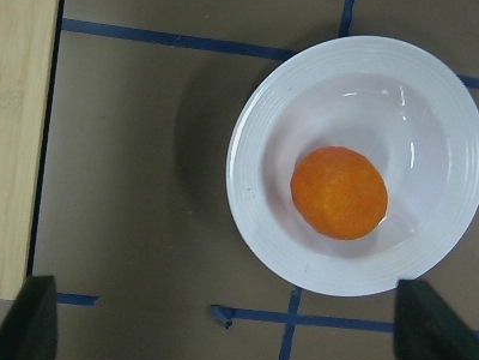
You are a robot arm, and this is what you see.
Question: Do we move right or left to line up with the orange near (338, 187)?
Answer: Right, I think.

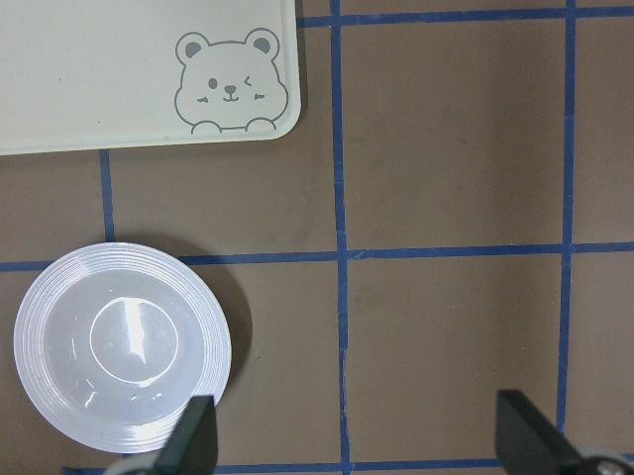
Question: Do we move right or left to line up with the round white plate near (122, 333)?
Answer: Left, I think.

